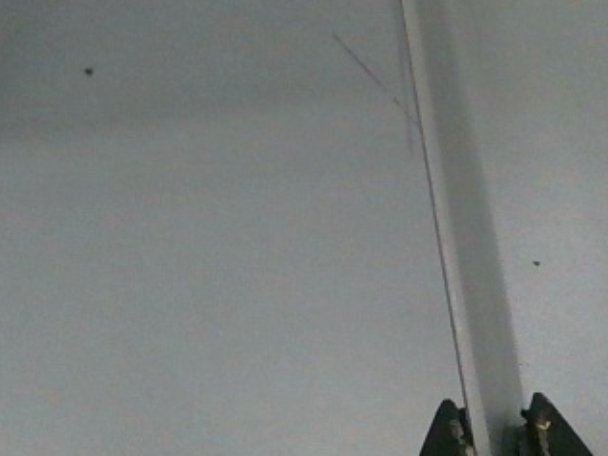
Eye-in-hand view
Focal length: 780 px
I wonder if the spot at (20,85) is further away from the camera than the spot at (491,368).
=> Yes
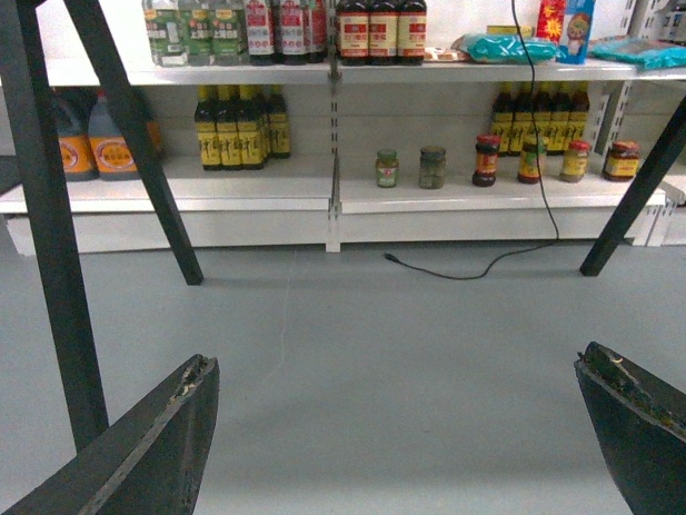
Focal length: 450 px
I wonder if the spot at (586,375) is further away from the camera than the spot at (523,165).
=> No
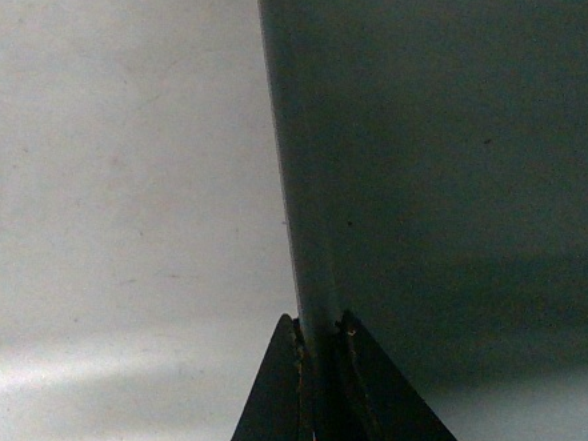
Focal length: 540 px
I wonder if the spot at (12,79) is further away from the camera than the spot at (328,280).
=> Yes
